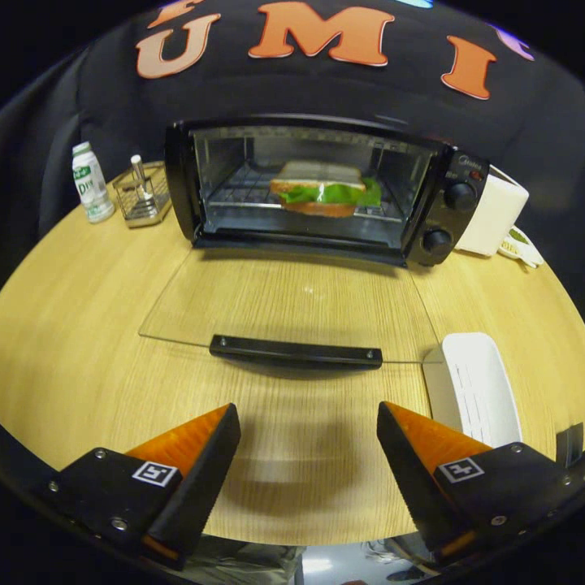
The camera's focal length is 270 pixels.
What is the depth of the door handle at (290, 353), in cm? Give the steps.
Actual size: about 13.4 cm
Endpoints: (209, 346), (383, 361)
Apparent size = sqrt((383 - 209)^2 + (361 - 346)^2) = 175 px
Depth = focal length * actual size / apparent size = 270 * 13.4 / 175 = 20.7 cm
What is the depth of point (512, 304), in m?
0.330
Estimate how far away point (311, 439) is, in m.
0.187
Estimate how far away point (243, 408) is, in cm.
19.9
